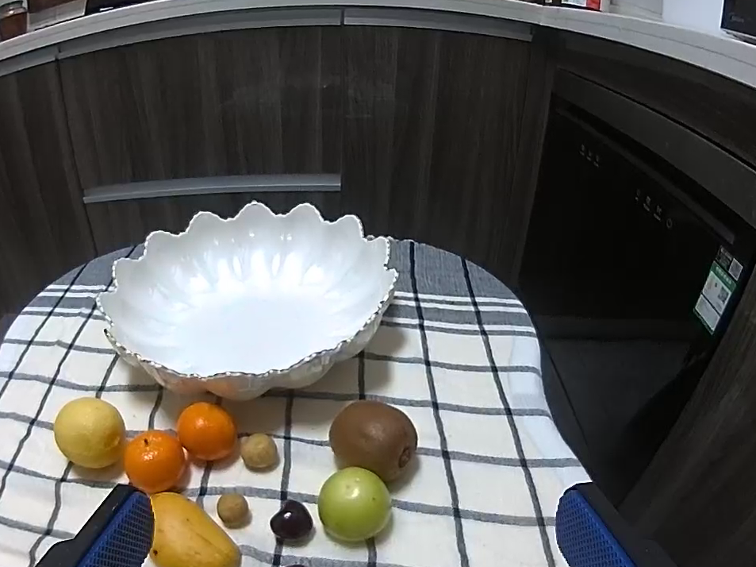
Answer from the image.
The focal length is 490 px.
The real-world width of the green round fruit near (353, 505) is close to 4.6 centimeters.
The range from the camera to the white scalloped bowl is 50.5 centimeters.
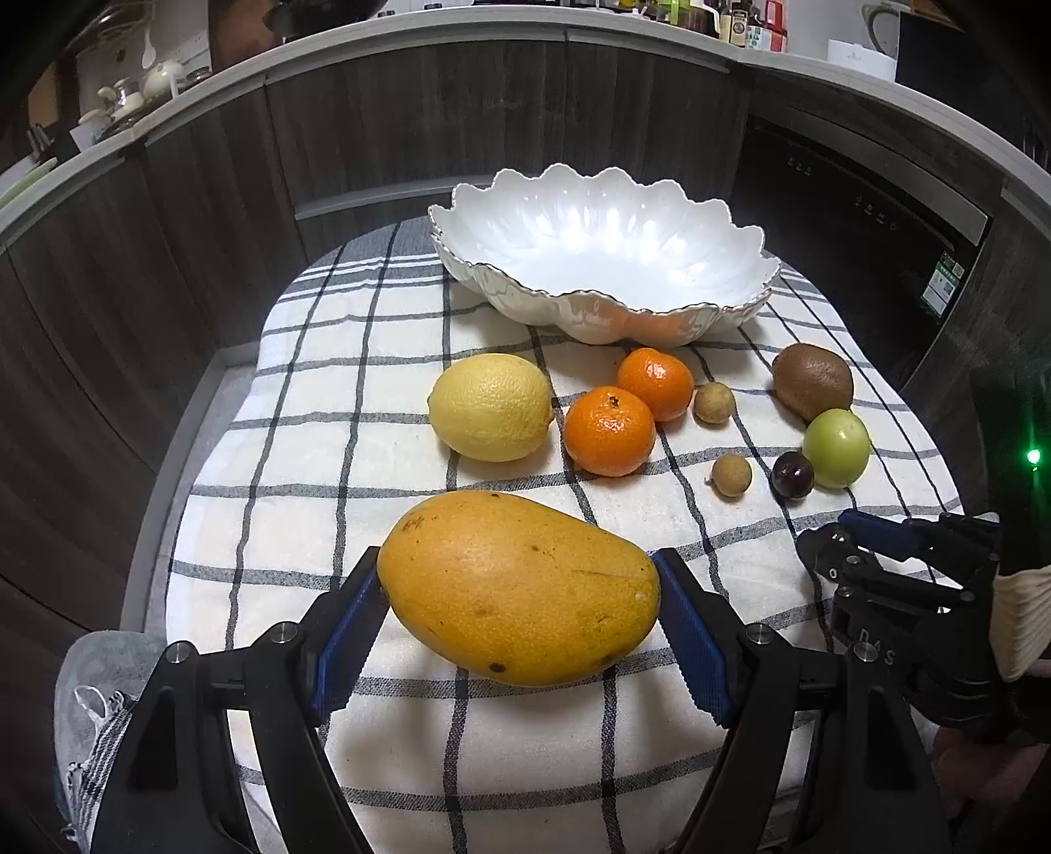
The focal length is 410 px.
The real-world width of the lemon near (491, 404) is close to 5.9 centimeters.
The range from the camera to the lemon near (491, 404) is 18.0 centimeters.
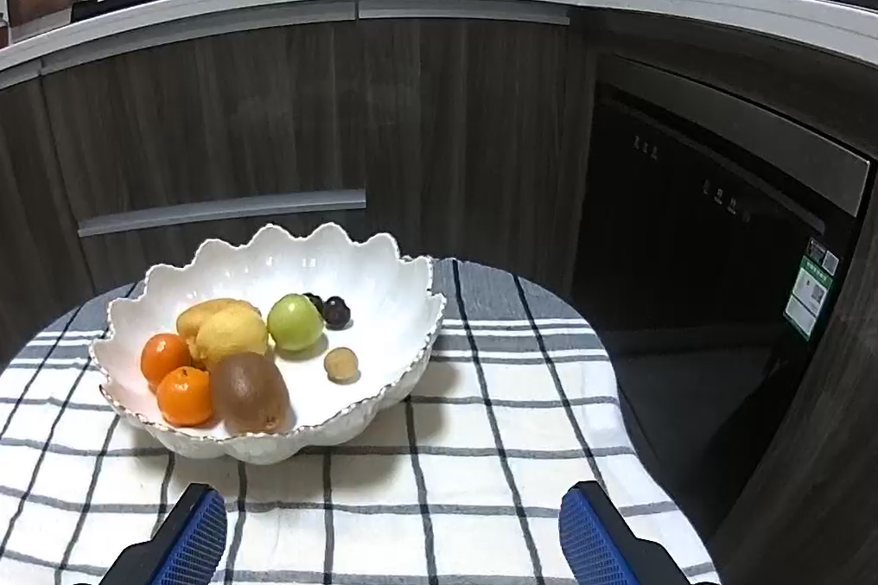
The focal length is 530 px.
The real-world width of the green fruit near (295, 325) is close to 4.3 centimeters.
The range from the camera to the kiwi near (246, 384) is 35.5 centimeters.
